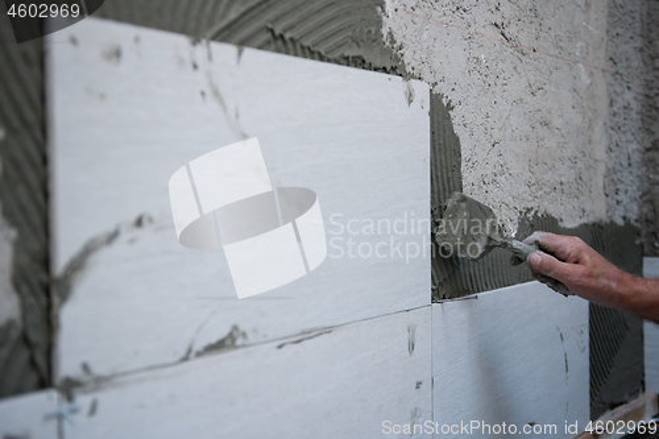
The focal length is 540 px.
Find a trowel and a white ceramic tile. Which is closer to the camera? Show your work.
Trowel: pixel (481, 236), depth ≈ 98.4 cm
White ceramic tile: pixel (189, 124), depth ≈ 66.2 cm
Comparison: 66.2 < 98.4
Answer: white ceramic tile
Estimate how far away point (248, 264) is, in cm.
70.8
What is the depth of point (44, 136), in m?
0.579
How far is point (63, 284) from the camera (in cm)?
58.4
